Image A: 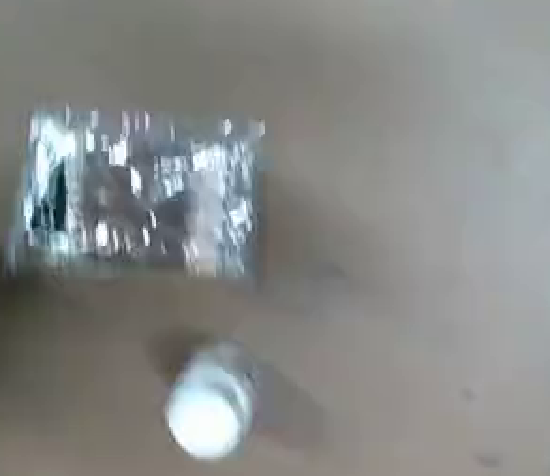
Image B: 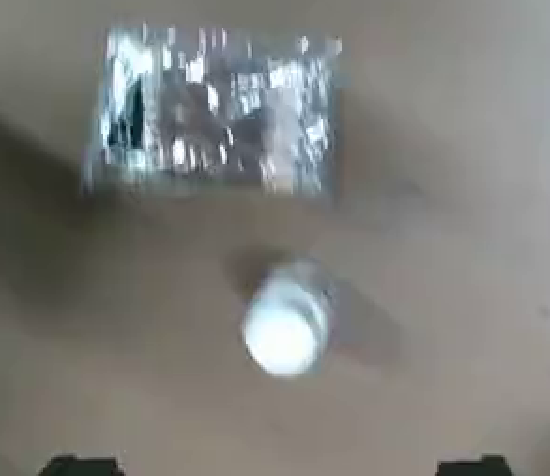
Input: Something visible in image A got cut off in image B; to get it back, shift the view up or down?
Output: up
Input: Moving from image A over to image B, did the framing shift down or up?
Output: down
